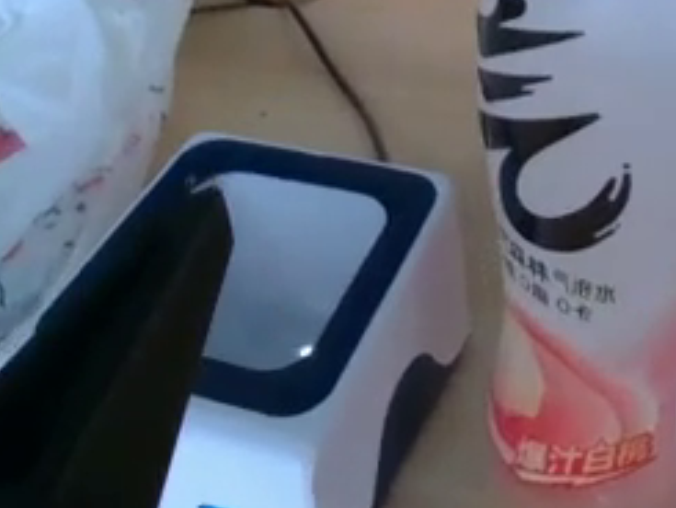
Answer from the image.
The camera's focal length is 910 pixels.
In this picture, how far from the camera is the upright pink bottle at (635, 332)? [cm] 17.8 cm
Let me know the depth of the scanner at (288, 352). [cm] 24.1 cm
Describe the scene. A white box-shaped device with a dark blue frame around its top window sits on a light tan surface, with a dark gripper finger reaching over it. To the right is a white and pink bottle with bold black lettering and a peach picture, and to the left is a whitish plastic bag or wrapper. A thin dark cable runs across the surface behind the device.
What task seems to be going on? Possibly scanning items at a checkout
